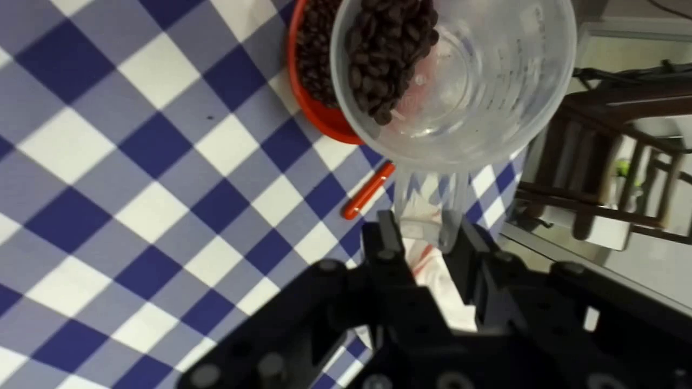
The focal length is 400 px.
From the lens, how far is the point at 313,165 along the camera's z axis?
406 mm

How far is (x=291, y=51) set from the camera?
320 mm

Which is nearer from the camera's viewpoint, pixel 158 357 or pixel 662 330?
pixel 662 330

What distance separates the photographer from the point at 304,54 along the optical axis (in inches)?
13.67

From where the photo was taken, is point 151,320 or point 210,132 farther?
point 151,320

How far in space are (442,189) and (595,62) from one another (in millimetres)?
2326

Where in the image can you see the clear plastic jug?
[486,102]

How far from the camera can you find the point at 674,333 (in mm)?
95

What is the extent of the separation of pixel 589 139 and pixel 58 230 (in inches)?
54.84

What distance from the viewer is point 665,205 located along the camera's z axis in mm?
1313

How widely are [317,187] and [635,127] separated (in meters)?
1.308

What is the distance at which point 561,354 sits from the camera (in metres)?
0.079

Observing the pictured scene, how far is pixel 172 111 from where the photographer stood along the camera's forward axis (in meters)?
0.314

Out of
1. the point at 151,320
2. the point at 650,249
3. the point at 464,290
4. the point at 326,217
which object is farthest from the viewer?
the point at 650,249

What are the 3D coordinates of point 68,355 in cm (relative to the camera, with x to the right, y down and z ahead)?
(-23.2, 13.6, 33.4)

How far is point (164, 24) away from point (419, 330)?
0.974ft

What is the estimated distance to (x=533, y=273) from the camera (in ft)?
0.414

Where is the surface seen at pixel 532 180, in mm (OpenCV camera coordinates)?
(661, -49, 1401)
